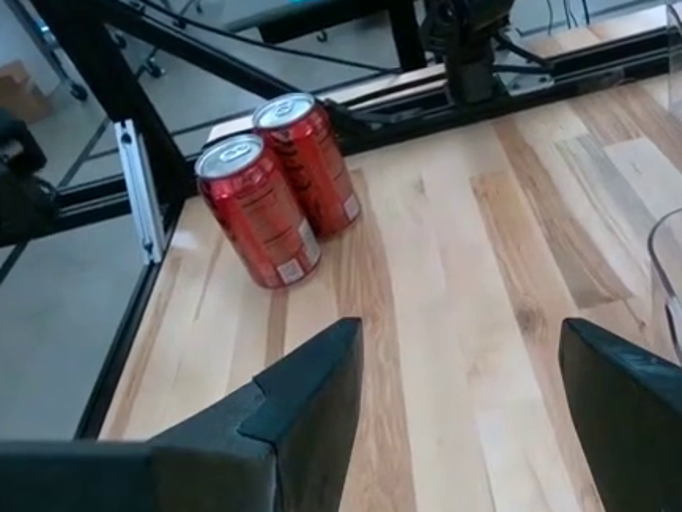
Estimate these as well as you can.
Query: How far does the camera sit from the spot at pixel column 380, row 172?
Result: Somewhere near 55.3 cm.
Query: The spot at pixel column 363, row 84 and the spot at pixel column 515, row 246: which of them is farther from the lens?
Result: The spot at pixel column 363, row 84, it's more distant.
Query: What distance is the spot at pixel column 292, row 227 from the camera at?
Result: Estimated at 43.0 cm.
